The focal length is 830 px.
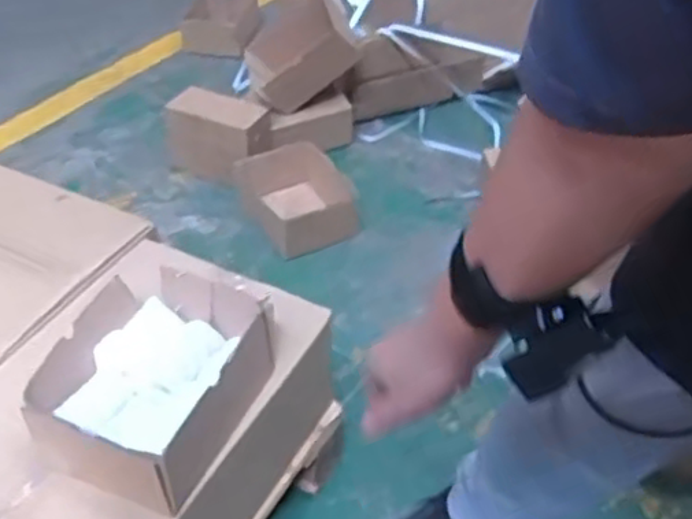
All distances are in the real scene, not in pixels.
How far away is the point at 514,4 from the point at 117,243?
1.02m

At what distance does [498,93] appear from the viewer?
1.75 m

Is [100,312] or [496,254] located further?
[100,312]

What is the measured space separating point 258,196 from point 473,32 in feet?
1.81

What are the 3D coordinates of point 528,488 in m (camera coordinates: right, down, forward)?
(0.180, 0.225, 0.820)

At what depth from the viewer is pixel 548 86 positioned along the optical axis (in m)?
0.32

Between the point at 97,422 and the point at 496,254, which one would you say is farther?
the point at 97,422

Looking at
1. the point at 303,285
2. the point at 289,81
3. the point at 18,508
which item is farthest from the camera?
the point at 289,81

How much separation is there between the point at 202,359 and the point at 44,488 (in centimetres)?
18.8

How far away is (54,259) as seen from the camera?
101.7cm

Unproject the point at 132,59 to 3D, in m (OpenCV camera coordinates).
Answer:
(-0.477, -0.448, 1.834)

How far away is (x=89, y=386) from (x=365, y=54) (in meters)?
0.94

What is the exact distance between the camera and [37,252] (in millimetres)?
1025

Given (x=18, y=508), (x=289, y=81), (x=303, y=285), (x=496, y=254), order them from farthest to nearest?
1. (x=289, y=81)
2. (x=303, y=285)
3. (x=18, y=508)
4. (x=496, y=254)

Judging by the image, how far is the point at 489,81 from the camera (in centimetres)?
177.1

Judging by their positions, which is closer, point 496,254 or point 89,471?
point 496,254

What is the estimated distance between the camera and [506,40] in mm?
1653

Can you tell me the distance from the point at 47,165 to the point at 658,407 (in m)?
1.31

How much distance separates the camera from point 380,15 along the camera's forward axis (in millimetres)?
1593

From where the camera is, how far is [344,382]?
119.1 cm

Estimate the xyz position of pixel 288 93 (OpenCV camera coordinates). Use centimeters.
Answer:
(-10.6, -30.8, 152.3)

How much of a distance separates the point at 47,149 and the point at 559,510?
1207 mm

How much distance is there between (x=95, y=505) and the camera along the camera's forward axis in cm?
74.2
